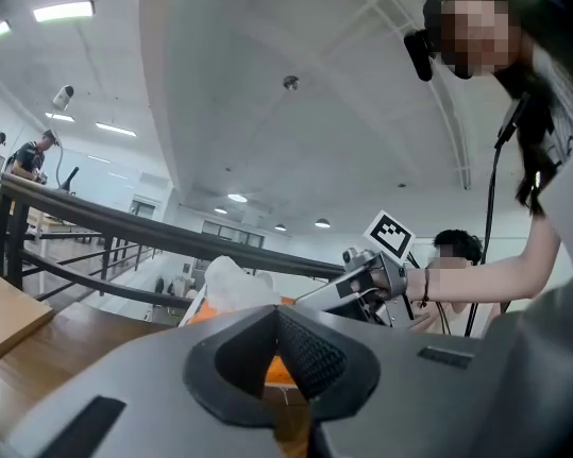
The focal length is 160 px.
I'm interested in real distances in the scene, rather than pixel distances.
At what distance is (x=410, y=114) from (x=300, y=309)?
325.6cm

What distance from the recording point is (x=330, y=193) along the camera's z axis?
175.19 inches

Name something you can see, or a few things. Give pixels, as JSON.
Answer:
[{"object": "packet", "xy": [232, 286]}]

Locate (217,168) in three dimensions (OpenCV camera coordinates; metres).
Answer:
(-1.912, -1.697, 4.074)

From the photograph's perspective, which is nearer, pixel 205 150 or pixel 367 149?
pixel 367 149

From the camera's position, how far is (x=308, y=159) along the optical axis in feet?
11.124

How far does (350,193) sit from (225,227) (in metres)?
4.924

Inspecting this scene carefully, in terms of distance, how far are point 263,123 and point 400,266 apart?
3.235 m

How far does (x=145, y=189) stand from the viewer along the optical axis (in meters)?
3.679

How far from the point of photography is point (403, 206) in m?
4.159

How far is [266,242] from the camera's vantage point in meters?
7.026

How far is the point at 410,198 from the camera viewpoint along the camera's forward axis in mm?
3737

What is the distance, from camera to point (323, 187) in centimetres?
423.2

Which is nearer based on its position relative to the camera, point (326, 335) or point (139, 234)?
point (326, 335)

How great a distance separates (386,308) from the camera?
0.181m

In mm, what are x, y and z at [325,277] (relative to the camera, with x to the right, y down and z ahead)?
(192, 238, 756)

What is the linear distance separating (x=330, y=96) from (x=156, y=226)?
2.778m

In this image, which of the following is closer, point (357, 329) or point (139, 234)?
point (357, 329)
